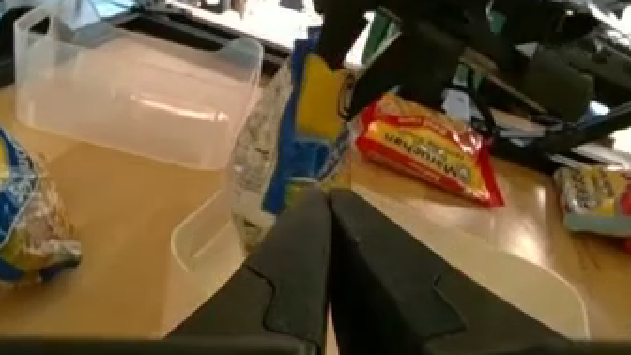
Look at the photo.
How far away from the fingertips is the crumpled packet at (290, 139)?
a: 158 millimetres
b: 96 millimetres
a

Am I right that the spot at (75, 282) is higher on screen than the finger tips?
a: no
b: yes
a

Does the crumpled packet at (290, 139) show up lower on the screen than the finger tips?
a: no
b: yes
a

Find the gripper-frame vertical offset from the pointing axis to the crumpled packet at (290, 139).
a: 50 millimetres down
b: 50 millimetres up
a

